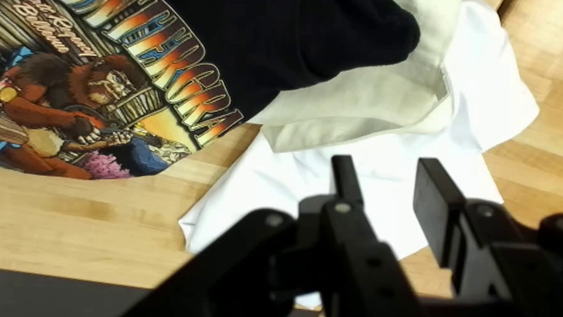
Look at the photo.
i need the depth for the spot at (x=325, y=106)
Approximately 17.2 inches.
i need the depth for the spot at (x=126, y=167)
Approximately 15.4 inches.
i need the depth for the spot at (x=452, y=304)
Approximately 3.8 inches.
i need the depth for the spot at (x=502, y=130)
Approximately 20.4 inches.
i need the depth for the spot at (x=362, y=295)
Approximately 3.5 inches.
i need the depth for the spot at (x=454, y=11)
Approximately 14.6 inches.
